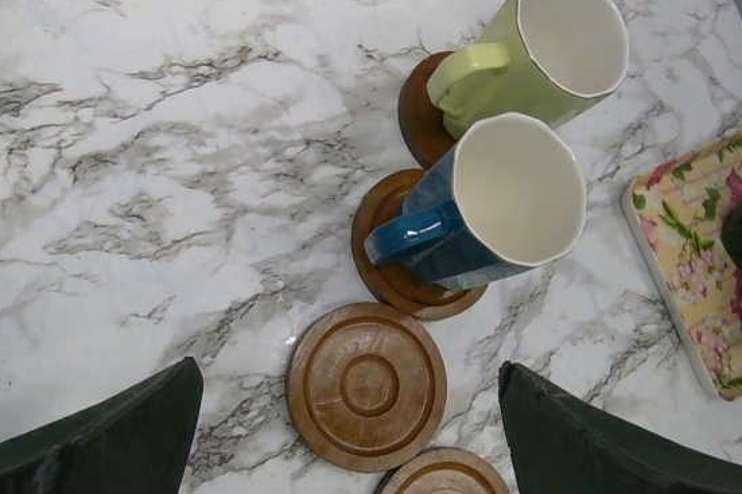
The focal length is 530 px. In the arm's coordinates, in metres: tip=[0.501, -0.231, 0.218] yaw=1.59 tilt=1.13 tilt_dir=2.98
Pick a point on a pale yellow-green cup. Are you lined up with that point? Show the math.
Pale yellow-green cup: at (548, 57)
Spot straight below the gripper: (251, 404)
Gap right in the picture ≈ 0.150 m
Gap up in the picture ≈ 0.203 m
Picture right, in the arm's axes = (cos(yaw), sin(yaw)) = (cos(1.59), sin(1.59)) = (-0.019, 1.000)
Picture up, in the arm's axes = (-sin(yaw), cos(yaw)) = (-1.000, -0.019)
Move = gap right × picture right + gap up × picture up = 0.150 × (-0.019, 1.000) + 0.203 × (-1.000, -0.019) = (-0.206, 0.146) m
New position = tip + move = (0.501, -0.231) + (-0.206, 0.146) = (0.295, -0.085) m
Distance to move = √((-0.206)² + 0.146²) = 0.252 m
Lined up (within 0.02 m)? 0.252 ≥ 0.02, so no
